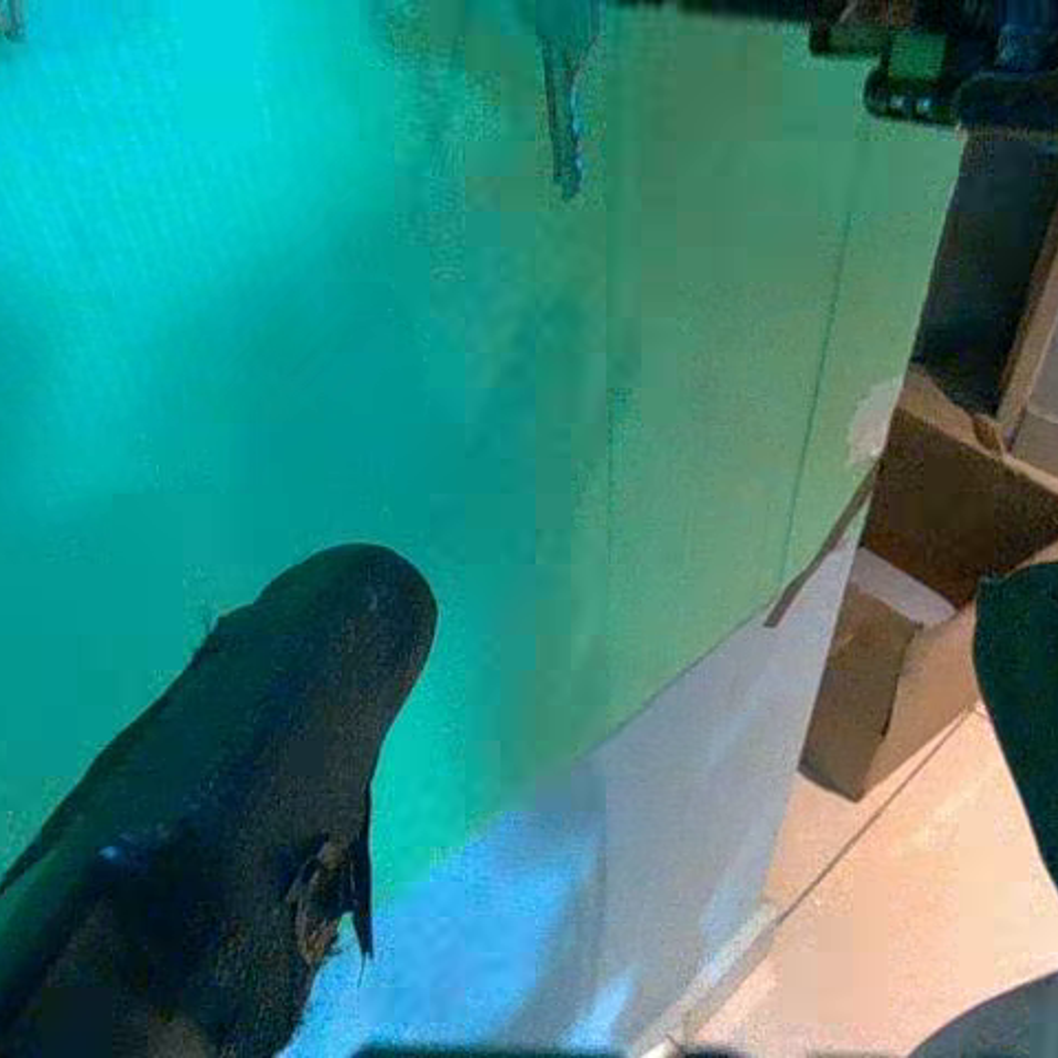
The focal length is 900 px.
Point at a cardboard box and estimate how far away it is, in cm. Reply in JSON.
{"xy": [898, 677], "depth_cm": 84.0}
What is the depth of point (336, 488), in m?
0.21
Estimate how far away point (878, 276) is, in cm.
37.5
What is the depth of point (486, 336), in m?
0.23
